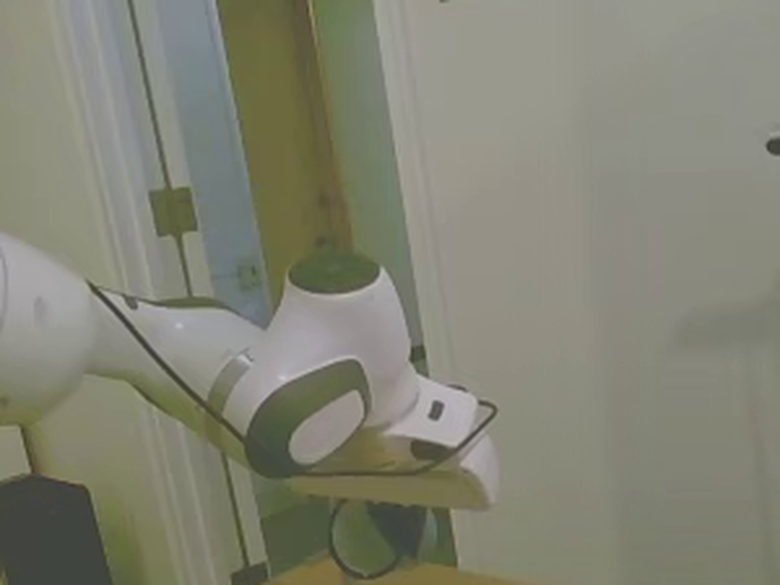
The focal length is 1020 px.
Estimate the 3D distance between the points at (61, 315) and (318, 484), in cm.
40.2
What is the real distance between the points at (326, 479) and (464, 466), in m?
0.144
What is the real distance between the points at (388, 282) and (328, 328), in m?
0.064
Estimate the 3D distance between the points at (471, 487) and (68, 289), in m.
0.406
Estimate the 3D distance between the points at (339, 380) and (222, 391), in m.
0.083
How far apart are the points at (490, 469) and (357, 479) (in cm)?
12.3
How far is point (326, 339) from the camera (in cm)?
74.1
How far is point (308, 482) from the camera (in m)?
0.932
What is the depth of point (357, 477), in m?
0.911
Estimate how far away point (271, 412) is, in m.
0.718
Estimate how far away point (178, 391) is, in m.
0.763
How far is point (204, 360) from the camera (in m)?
0.753
